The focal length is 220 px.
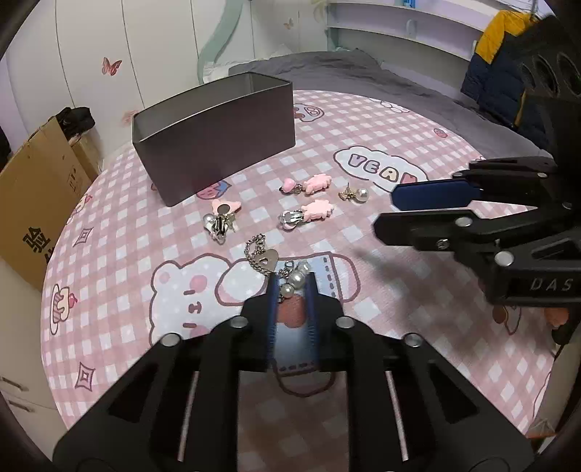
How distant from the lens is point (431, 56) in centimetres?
94.8

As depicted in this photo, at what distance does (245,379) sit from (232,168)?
16.4 cm

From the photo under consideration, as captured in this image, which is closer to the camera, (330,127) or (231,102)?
(231,102)

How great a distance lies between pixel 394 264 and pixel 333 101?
273mm

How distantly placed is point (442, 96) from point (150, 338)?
1.44 meters

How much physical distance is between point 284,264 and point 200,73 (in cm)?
140.3

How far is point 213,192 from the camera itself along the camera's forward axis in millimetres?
179

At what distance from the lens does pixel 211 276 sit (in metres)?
0.13

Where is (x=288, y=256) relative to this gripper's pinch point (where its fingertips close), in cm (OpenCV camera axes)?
(-0.2, -1.4, 0.8)

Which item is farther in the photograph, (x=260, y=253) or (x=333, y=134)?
(x=333, y=134)

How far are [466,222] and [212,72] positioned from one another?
1.44m

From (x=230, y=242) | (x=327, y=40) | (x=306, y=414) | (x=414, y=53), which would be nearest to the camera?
(x=306, y=414)

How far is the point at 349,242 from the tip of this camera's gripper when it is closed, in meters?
0.04

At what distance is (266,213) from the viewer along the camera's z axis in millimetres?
162

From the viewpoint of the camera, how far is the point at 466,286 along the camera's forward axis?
0.371 feet

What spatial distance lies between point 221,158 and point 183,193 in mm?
44

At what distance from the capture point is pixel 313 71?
1.03 m

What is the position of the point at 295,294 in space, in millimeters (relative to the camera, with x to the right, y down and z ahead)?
(2, 40, 122)

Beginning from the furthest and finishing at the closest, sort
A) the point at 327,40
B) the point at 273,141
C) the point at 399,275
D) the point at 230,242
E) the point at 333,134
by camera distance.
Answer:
the point at 327,40
the point at 333,134
the point at 273,141
the point at 230,242
the point at 399,275

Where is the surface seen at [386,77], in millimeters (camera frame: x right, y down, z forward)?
(537, -839, 1010)

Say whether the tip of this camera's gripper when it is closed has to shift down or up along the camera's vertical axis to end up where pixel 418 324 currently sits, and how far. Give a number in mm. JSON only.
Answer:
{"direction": "down", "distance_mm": 23}

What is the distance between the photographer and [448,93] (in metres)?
1.02

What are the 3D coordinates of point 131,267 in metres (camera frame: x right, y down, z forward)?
(-0.120, 0.033, 0.135)

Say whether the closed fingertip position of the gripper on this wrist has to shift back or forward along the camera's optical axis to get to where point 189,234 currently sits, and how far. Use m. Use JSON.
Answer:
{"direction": "forward", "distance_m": 0.022}

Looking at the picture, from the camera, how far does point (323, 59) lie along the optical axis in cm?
111.1

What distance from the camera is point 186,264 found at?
0.14 meters

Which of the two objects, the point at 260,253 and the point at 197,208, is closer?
the point at 260,253
